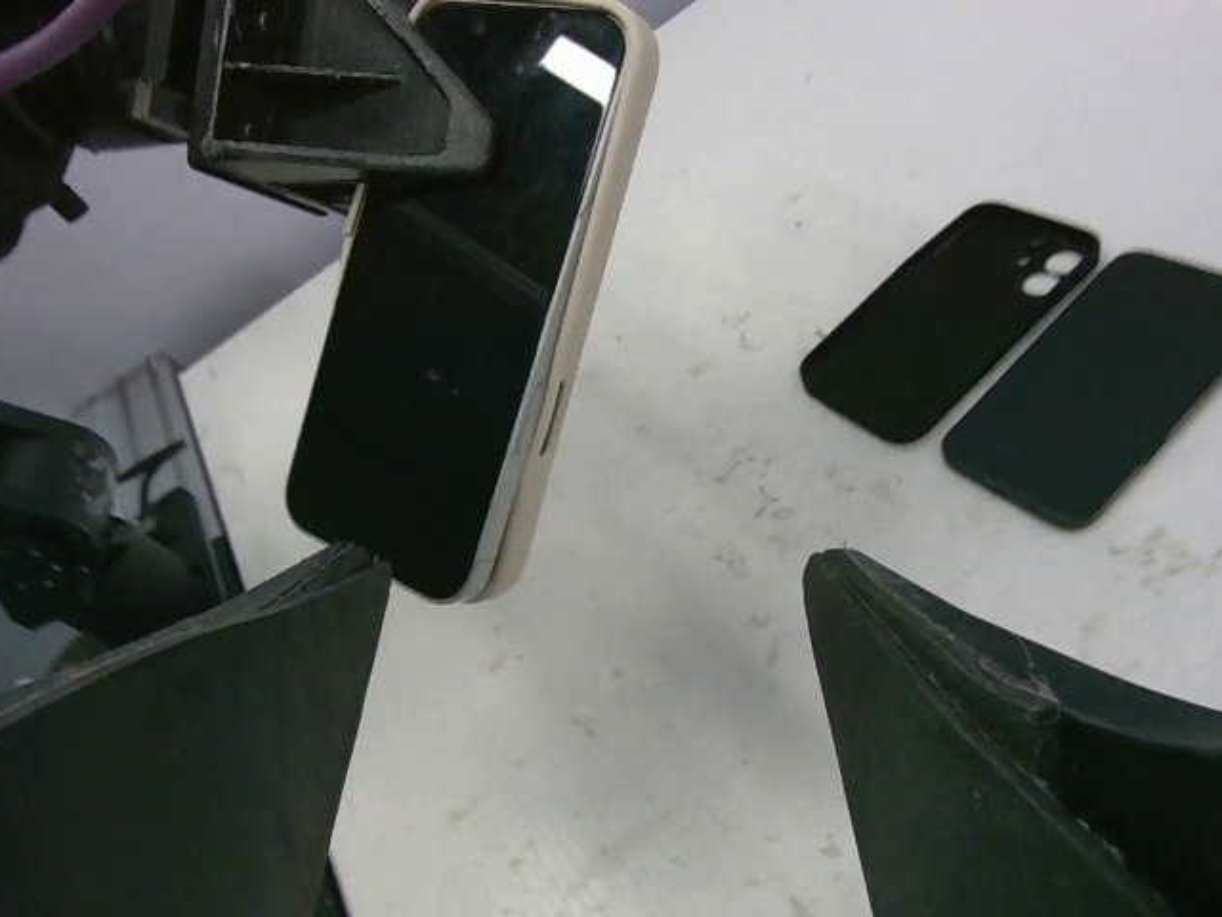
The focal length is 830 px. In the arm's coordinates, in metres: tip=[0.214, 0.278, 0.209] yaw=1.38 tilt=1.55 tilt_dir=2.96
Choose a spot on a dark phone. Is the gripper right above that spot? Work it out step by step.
Dark phone: pixel (1072, 421)
Where the gripper would land: (829, 840)
Gap right in the image ≈ 0.132 m
Gap up in the image ≈ 0.155 m
Image right, in the arm's axes = (cos(yaw), sin(yaw)) = (cos(1.38), sin(1.38)) = (0.190, 0.982)
Image up, in the arm's axes = (-sin(yaw), cos(yaw)) = (-0.982, 0.190)
Move = gap right × image right + gap up × image up = 0.132 × (0.190, 0.982) + 0.155 × (-0.982, 0.190) = (-0.127, 0.159) m
Goal = tip + move = (0.214, 0.278) + (-0.127, 0.159) = (0.087, 0.437) m
Length of the move = √((-0.127)² + 0.159²) = 0.203 m
Lined up (within 0.02 m)? 0.203 ≥ 0.02, so no
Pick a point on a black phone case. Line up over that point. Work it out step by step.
Black phone case: pixel (949, 314)
Where the gripper would land: (829, 840)
Gap right in the image ≈ 0.101 m
Gap up in the image ≈ 0.237 m
Image right, in the arm's axes = (cos(yaw), sin(yaw)) = (cos(1.38), sin(1.38)) = (0.190, 0.982)
Image up, in the arm's axes = (-sin(yaw), cos(yaw)) = (-0.982, 0.190)
Move = gap right × image right + gap up × image up = 0.101 × (0.190, 0.982) + 0.237 × (-0.982, 0.190) = (-0.214, 0.144) m
Goal = tip + move = (0.214, 0.278) + (-0.214, 0.144) = (0.000, 0.422) m
Length of the move = √((-0.214)² + 0.144²) = 0.258 m
Lined up before the move (within 0.02 m)? 0.258 ≥ 0.02, so no
